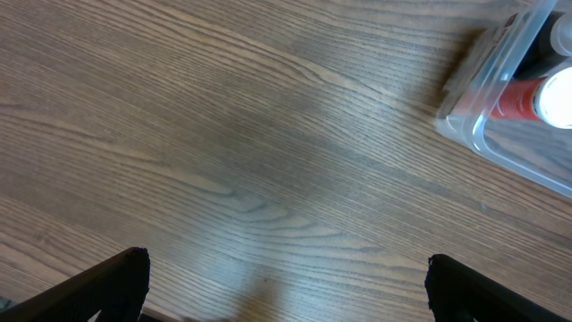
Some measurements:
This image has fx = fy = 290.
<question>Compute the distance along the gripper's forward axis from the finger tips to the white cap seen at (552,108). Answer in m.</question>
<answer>Around 0.091 m</answer>
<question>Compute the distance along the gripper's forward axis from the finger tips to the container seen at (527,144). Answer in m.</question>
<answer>Around 0.207 m</answer>
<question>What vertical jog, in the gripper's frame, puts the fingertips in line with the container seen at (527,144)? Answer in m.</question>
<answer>Down: 0.043 m</answer>
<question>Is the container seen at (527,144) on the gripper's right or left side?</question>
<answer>Right</answer>
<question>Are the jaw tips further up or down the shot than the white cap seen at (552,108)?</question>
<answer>Down</answer>
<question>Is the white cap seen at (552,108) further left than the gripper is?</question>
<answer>No</answer>
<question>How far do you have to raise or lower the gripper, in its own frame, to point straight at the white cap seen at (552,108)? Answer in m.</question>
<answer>Up: 0.027 m</answer>
